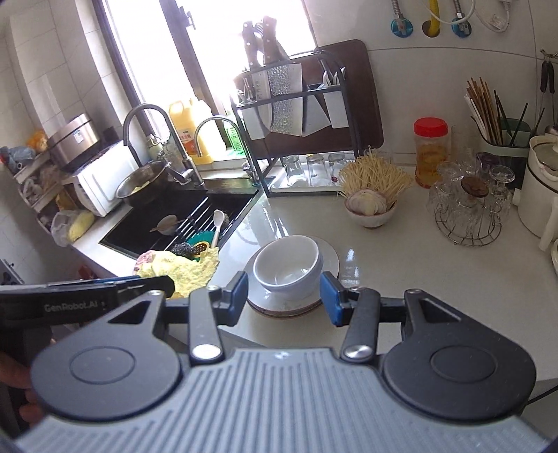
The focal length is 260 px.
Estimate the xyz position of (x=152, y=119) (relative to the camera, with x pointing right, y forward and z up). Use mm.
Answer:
(-734, 1261, 536)

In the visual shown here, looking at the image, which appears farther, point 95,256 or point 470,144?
point 95,256

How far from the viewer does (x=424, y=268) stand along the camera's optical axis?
442 mm

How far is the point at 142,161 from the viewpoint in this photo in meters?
1.27

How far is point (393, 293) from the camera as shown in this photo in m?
0.42

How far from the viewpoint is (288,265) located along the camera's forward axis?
0.50 m

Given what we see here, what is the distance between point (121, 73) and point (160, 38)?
37.3 cm

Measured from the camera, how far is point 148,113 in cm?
124.0

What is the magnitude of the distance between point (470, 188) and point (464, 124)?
30.1 cm

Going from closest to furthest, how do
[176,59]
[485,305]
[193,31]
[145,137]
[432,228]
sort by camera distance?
[485,305], [432,228], [193,31], [176,59], [145,137]

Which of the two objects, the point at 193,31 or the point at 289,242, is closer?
the point at 289,242

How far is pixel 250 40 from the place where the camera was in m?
0.49

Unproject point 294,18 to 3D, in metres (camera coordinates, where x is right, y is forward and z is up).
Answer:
(0.034, 0.570, 0.548)

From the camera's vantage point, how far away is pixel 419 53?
1.611ft

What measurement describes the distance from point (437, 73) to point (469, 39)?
142 mm

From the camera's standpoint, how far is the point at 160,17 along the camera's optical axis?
0.82 metres

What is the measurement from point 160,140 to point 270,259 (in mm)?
1078

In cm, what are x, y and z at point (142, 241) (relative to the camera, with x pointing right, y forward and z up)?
(-67.8, 111.0, -13.3)

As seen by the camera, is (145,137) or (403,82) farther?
(145,137)

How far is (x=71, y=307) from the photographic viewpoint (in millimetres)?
105

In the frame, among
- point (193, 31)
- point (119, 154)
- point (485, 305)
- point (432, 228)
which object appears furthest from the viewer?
point (119, 154)

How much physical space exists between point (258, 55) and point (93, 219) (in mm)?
1189

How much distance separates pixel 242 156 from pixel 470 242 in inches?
33.48
